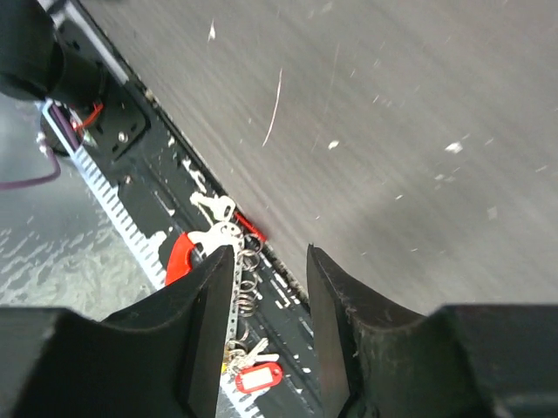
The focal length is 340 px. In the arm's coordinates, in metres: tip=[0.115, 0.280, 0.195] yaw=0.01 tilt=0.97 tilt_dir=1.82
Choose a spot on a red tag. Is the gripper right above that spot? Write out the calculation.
Red tag: pixel (262, 376)
Spot straight below the gripper: (336, 242)
Gap right in the picture ~ -0.076 m
Gap up in the picture ~ -0.136 m
Picture right, in the arm's axes = (cos(yaw), sin(yaw)) = (cos(0.01), sin(0.01)) = (1.000, 0.010)
Picture up, in the arm's axes = (-sin(yaw), cos(yaw)) = (-0.010, 1.000)
Move = gap right * picture right + gap up * picture up = -0.076 * (1.000, 0.010) + (-0.136) * (-0.010, 1.000) = (-0.075, -0.137) m
Target = tip + move = (0.115, 0.280) + (-0.075, -0.137) = (0.040, 0.143) m
Length of the move = sqrt((-0.075)**2 + (-0.137)**2) = 0.156 m
Lined up (within 0.02 m)? 0.156 >= 0.02, so no
